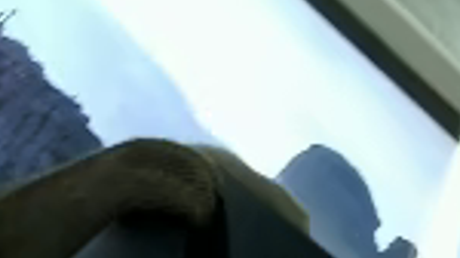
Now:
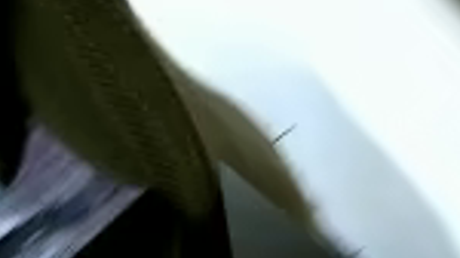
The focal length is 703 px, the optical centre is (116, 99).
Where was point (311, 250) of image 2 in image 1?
on the gripper
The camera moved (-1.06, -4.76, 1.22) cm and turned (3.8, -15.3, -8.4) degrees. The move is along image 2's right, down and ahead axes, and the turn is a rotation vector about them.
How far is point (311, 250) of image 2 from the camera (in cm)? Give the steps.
Match in image 1: it moves with the camera, so can't triangulate
Depth by eye ≈ 12.2 cm
